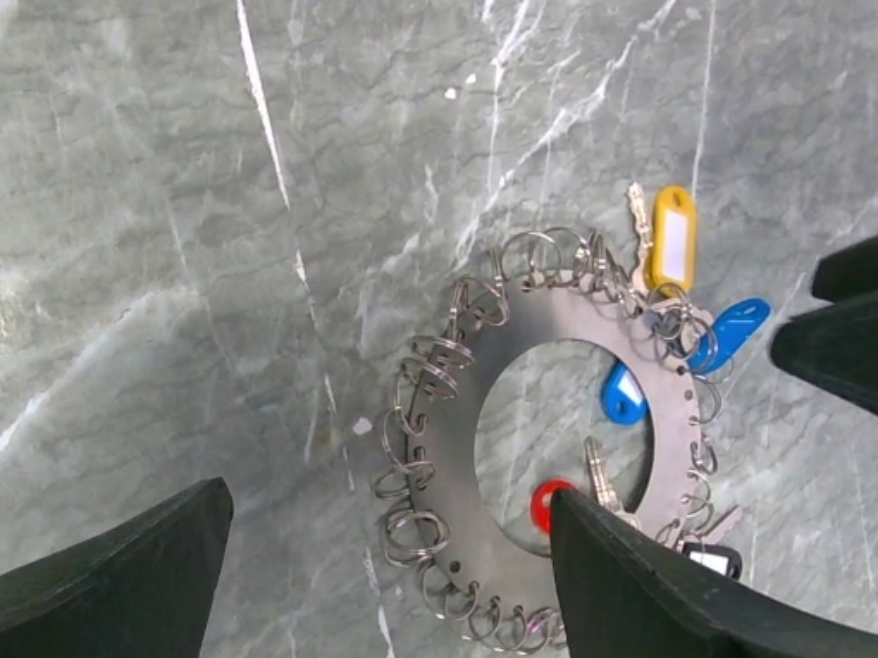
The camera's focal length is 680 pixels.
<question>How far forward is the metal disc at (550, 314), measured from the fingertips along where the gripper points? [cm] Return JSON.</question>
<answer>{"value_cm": 11.6}</answer>
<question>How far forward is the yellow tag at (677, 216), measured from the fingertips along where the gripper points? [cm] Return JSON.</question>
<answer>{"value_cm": 16.8}</answer>
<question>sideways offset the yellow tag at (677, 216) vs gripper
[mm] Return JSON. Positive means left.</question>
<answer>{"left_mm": -116}</answer>
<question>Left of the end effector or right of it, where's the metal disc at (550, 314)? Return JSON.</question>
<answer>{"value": "right"}</answer>
